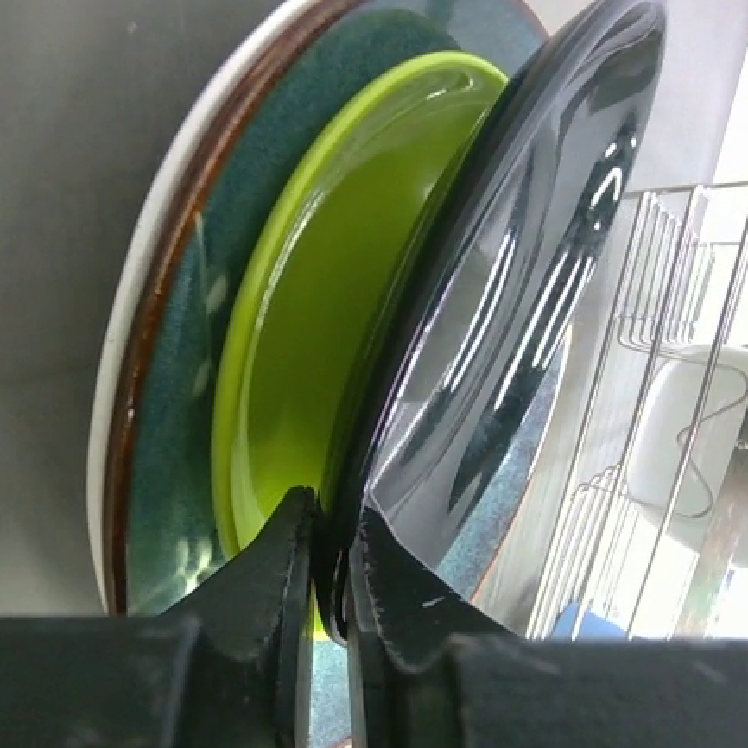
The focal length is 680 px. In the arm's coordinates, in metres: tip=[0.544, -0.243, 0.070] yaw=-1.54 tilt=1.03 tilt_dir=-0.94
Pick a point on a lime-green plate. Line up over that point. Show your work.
Lime-green plate: pixel (318, 280)
Where the gripper would land: (272, 482)
Offset right in the image: about 0.012 m
Offset up in the image: about 0.046 m
Image right, in the arm's axes = (cos(yaw), sin(yaw)) = (cos(-1.54), sin(-1.54)) = (0.031, -1.000)
Image up, in the arm's axes = (-sin(yaw), cos(yaw)) = (1.000, 0.031)
Move = offset right * image right + offset up * image up = 0.012 * (0.031, -1.000) + 0.046 * (1.000, 0.031) = (0.046, -0.011) m
Target = tip + move = (0.544, -0.243) + (0.046, -0.011) = (0.590, -0.254) m
Distance to move = sqrt(0.046^2 + (-0.011)^2) = 0.047 m
Lined up before moving (within 0.02 m)? 0.047 >= 0.02, so no
